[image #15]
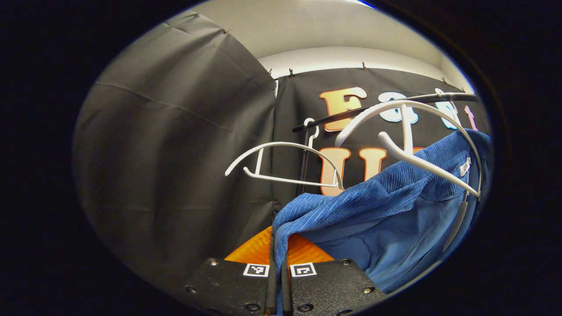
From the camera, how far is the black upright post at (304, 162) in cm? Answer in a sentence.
The depth is 35.3 centimetres.
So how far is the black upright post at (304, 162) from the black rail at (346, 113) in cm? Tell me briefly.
Roughly 17.1 centimetres.
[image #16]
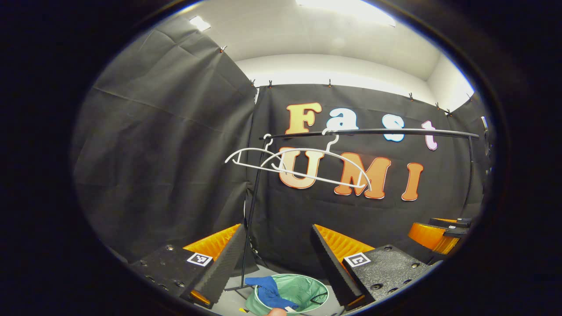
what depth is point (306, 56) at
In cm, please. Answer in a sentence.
Its depth is about 173.7 centimetres.
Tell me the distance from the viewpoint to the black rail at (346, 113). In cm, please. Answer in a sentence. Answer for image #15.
I'd say 26.5 centimetres.
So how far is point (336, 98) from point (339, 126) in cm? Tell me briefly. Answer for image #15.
Close to 21.2 centimetres.
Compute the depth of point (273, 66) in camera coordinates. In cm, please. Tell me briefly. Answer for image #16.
Estimated at 189.0 centimetres.
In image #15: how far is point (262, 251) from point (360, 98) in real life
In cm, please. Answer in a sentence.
The distance is about 82.5 centimetres.
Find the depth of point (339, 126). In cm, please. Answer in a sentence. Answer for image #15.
Point (339, 126) sits about 63.5 centimetres away.
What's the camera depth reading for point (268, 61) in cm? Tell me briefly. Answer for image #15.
187.6 centimetres or so.
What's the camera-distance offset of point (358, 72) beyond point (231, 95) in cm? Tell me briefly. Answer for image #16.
by 53.2 centimetres
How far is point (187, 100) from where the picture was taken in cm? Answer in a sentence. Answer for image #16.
That's 55.2 centimetres.
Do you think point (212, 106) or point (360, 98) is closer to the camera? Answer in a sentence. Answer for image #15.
Pretty sure it's point (212, 106).
